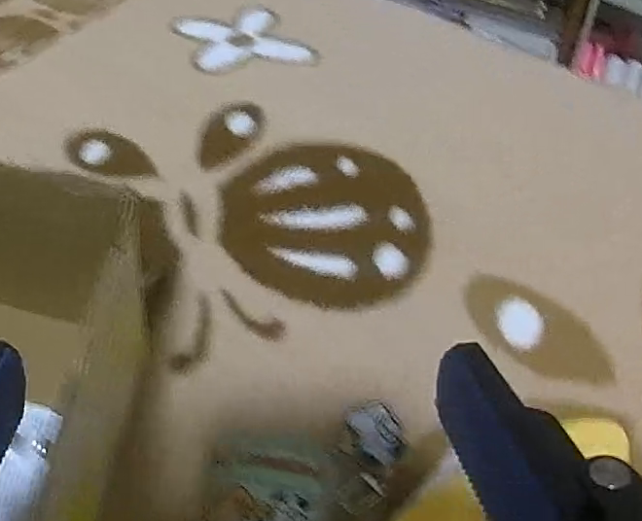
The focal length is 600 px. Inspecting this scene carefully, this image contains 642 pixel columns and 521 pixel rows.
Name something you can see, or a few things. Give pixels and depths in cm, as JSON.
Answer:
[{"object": "pale green tin", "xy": [272, 496], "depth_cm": 21.8}]

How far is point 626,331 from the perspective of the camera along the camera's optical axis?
0.989ft

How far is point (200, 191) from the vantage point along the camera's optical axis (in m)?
0.329

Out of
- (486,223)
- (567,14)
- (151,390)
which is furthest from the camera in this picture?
(567,14)

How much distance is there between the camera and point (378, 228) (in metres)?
0.326

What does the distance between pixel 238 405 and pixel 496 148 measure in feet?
0.768

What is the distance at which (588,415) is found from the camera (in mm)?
273

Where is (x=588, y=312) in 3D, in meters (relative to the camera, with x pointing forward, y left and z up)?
(0.308, -0.148, -0.031)

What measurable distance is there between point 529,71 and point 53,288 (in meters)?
0.383

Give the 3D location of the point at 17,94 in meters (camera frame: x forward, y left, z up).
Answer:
(0.368, 0.210, 0.113)

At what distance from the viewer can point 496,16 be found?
3.515 ft

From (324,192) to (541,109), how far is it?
0.191 m

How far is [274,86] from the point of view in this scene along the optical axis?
390 mm

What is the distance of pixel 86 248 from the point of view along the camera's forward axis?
218 mm

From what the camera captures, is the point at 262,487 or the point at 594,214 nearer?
the point at 262,487

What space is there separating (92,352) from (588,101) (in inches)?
16.11

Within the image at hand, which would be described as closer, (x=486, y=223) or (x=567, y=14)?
(x=486, y=223)

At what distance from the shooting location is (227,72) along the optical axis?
395mm
